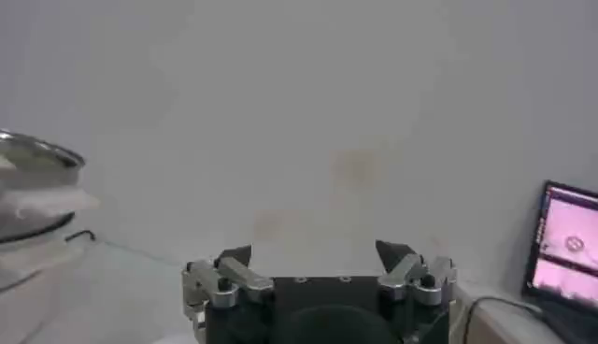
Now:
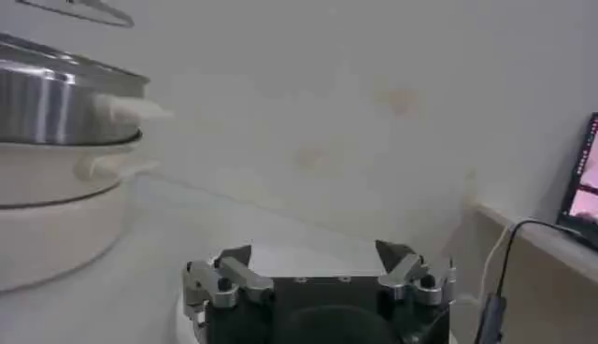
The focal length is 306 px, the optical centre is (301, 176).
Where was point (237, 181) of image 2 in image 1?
[195, 250]
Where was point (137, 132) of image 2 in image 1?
[67, 216]
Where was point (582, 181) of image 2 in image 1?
[542, 250]
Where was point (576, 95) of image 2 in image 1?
[526, 165]
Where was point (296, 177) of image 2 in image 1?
[255, 245]
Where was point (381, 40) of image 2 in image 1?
[335, 113]
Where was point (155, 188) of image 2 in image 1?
[107, 258]
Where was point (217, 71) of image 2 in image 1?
[177, 141]
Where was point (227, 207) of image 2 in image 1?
[181, 278]
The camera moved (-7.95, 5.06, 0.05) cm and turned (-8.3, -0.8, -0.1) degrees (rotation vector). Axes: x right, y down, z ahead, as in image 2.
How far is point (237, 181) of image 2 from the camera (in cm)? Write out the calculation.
Same point in image 1: (195, 250)
Lens distortion: small
Without the rotation = (195, 250) rotated by (8.3, 0.8, 0.1) degrees = (202, 204)
Disparity in x = 202 - 237 = -35 px
Pixels from centre = 202 - 301 = -99 px
Depth = (focal length * move right - pixels from centre * move ahead) / disparity = (306 * (-7.95) - (-99) * 0.05) / (-35) = (-2432.7 - (-4.95)) / (-35) = -2427.75 / (-35) = 69.4 cm
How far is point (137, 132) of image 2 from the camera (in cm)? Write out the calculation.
Same point in image 1: (67, 216)
Lens distortion: small
Without the rotation = (67, 216) rotated by (8.3, 0.8, 0.1) degrees = (76, 171)
Disparity in x = 76 - 137 = -61 px
Pixels from centre = 76 - 301 = -225 px
Depth = (focal length * move right - pixels from centre * move ahead) / disparity = (306 * (-7.95) - (-225) * 0.05) / (-61) = (-2432.7 - (-11.25)) / (-61) = -2421.45 / (-61) = 39.7 cm
